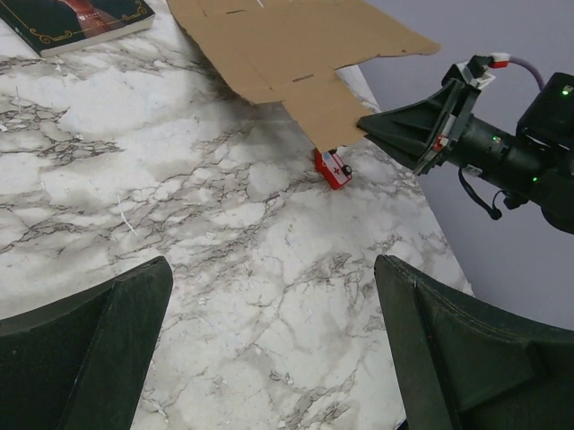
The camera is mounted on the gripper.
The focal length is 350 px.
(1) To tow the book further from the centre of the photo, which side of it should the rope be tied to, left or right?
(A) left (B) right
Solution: A
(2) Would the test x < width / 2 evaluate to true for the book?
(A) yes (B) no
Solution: A
